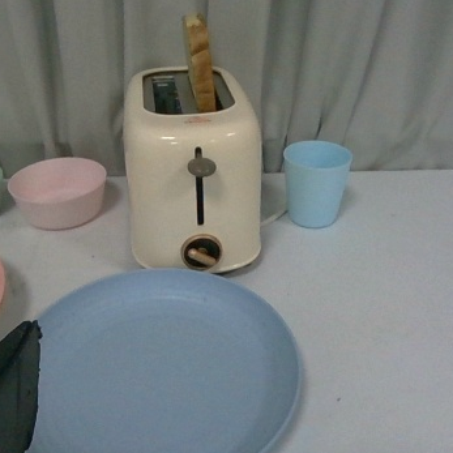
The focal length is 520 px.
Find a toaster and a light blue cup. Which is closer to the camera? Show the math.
Toaster: at (192, 162), depth ≈ 44.8 cm
Light blue cup: at (316, 165), depth ≈ 62.9 cm
Depths: 44.8 < 62.9
Answer: toaster
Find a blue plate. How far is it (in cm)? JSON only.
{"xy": [171, 367], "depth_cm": 42.4}
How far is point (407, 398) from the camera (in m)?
0.400
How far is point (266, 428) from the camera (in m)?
0.364
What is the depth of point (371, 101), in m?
0.666
